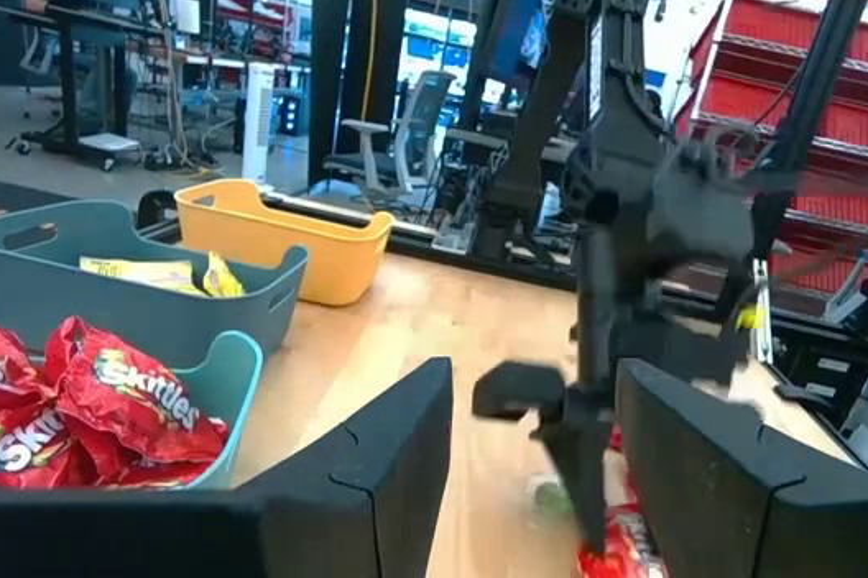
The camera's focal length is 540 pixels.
(1) how much up/down does the arm need to go, in the gripper's own frame, to face the red candy packet located at 25,455 straight on
I need it in centimetres. A rough figure will do.
Solution: Down by 8 centimeters.
(2) If I wanted my jaws lined up with the yellow packet located at 216,283, how far would I slide sideways, in centimetres? A rough figure will do.
Solution: Left by 22 centimeters.
(3) How far is it, along the gripper's heading, from the fingertips to the yellow packet located at 216,283, in centimetres? A rough figure will do.
Solution: 28 centimeters.
(4) How much reach is still needed along the approach axis to get level with the red candy packet located at 25,455, in centimetres? A rough figure will do.
Solution: 8 centimeters.
(5) Sideways adjustment for the red candy packet located at 25,455, in centimetres? A rough figure will do.
Solution: Left by 20 centimeters.
